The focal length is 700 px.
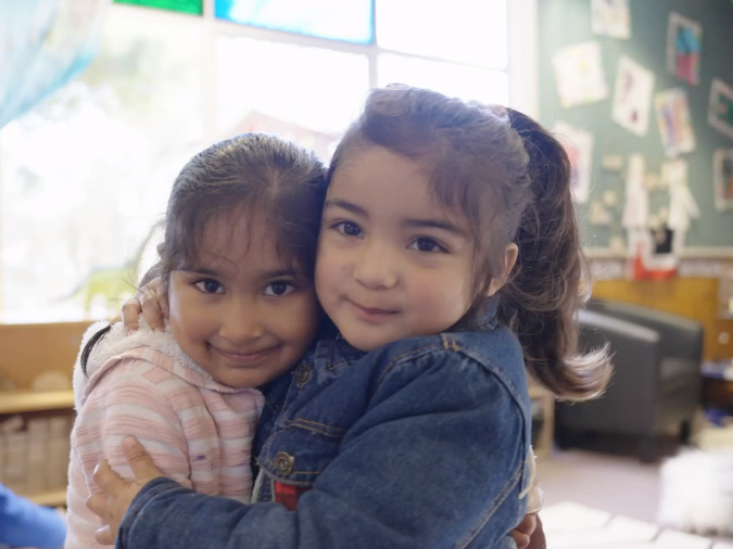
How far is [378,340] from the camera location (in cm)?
87

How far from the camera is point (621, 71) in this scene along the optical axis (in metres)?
5.32

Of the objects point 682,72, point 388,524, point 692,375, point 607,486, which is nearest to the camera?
point 388,524

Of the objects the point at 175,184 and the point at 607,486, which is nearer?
the point at 175,184

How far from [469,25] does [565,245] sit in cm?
431

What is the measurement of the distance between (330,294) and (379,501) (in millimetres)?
290

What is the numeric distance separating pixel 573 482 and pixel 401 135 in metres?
3.18

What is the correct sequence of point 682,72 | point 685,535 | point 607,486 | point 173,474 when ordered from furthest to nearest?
point 682,72 > point 607,486 > point 685,535 > point 173,474

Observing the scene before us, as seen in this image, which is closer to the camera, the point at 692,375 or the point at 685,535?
the point at 685,535

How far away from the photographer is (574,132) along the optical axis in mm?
5171

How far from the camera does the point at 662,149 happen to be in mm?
5591

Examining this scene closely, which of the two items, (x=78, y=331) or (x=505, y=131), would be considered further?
(x=78, y=331)

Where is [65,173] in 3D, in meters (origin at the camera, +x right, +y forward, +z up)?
(-1.50, 3.50, 0.51)

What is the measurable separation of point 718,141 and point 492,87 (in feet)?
7.48

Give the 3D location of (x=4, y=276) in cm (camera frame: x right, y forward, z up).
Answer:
(-177, 343, -1)

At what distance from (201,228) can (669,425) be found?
388 centimetres

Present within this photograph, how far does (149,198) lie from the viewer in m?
3.68

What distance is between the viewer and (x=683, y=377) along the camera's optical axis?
4.27 m

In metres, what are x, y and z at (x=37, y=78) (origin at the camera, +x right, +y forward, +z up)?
(-1.46, 3.11, 0.87)

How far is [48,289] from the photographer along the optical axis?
354cm

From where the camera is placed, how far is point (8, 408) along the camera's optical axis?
9.02 feet

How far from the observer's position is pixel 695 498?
3.05 metres

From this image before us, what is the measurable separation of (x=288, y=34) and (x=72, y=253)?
1.77 m
